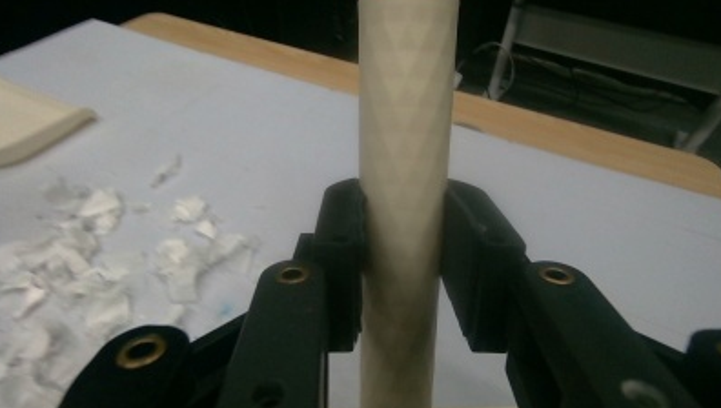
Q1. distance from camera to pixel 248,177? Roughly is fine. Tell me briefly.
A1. Looks like 34 centimeters.

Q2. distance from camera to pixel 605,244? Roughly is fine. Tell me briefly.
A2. Looks like 29 centimeters.

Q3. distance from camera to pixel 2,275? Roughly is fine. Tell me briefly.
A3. Looks like 27 centimeters.

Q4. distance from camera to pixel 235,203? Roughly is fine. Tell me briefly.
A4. Looks like 32 centimeters.

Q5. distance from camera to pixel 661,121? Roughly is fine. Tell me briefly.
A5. Looks like 150 centimeters.

